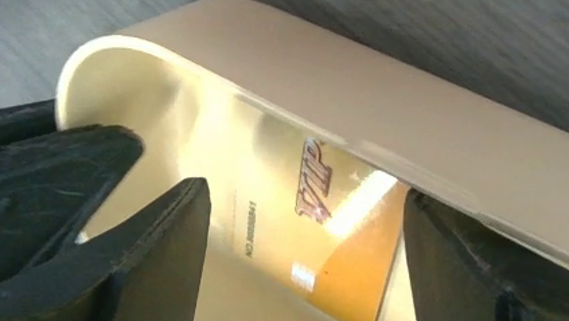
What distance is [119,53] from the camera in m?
0.143

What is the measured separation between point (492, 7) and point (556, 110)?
0.091ft

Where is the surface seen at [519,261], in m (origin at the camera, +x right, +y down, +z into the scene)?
(0.037, 0.016, 0.090)

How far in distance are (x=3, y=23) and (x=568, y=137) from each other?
21.0 centimetres

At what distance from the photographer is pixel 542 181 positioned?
0.105m

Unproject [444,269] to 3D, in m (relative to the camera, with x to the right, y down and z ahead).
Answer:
(0.028, 0.019, 0.102)

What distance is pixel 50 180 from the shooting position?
0.155 metres

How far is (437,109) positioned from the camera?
0.395ft

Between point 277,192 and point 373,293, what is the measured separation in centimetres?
4.1

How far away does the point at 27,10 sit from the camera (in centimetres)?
21.9

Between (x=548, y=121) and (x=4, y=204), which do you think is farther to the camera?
(x=4, y=204)

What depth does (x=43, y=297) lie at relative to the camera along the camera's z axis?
0.253ft

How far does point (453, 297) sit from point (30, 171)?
0.109 meters

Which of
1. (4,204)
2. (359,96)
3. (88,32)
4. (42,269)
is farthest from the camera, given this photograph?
(88,32)

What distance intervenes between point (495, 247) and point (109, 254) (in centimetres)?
6.3

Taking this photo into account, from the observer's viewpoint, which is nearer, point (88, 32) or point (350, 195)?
point (350, 195)

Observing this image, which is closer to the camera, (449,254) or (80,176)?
(449,254)

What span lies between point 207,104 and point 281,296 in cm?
6.6

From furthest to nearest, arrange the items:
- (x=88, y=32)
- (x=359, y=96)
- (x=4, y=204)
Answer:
(x=88, y=32)
(x=4, y=204)
(x=359, y=96)

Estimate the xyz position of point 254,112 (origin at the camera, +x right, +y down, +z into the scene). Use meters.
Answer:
(-0.008, -0.014, 0.167)

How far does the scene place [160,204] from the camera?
0.123 meters

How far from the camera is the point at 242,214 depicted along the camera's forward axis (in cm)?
18.7

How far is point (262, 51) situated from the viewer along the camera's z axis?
130mm
